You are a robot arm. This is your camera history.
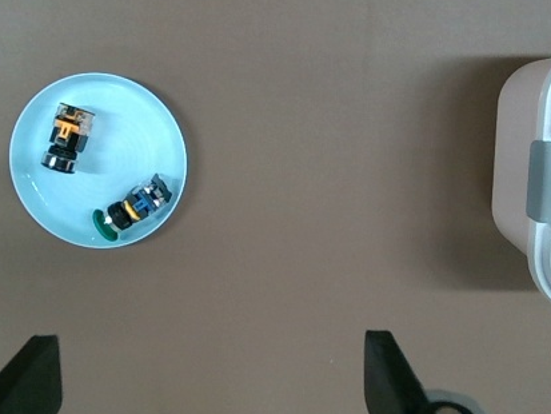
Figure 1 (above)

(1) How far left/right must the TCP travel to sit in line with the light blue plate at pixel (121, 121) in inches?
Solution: left by 4.9
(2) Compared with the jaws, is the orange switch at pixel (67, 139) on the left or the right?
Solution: left
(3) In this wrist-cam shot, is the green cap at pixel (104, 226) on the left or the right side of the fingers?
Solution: left
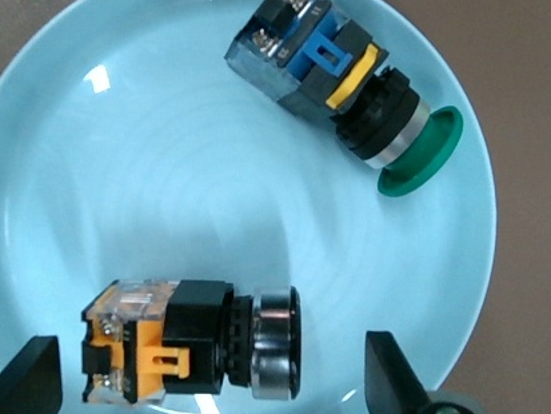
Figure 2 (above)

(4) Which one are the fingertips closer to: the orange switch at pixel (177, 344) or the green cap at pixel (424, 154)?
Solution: orange switch
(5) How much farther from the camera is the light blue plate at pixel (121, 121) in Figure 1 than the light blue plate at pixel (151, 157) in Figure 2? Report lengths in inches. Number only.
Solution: 14.1
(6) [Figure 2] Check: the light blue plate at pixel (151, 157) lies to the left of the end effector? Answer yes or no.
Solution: yes
